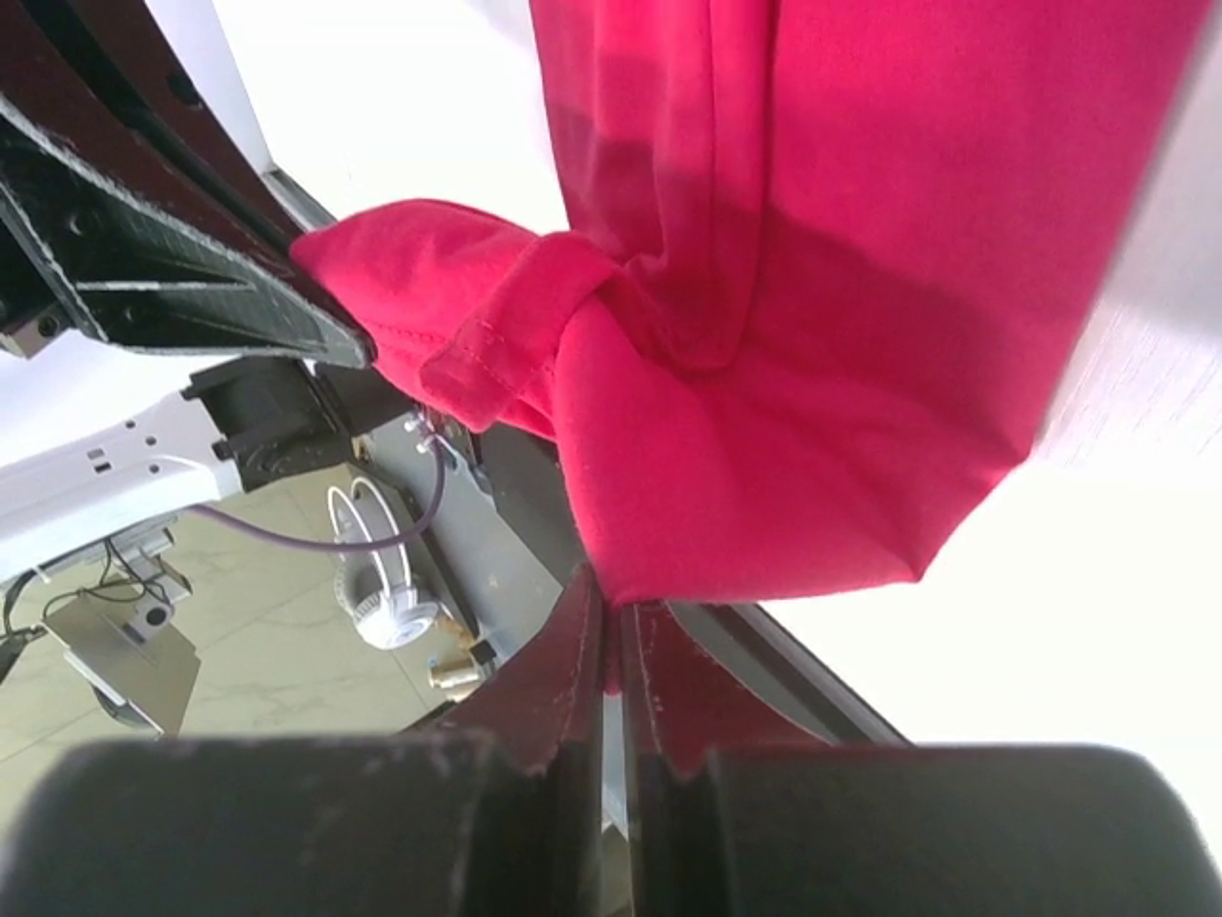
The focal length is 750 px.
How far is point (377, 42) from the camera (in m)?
0.35
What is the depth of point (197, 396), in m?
0.48
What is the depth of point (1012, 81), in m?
0.13
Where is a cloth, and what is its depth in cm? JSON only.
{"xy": [787, 348], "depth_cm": 21.3}
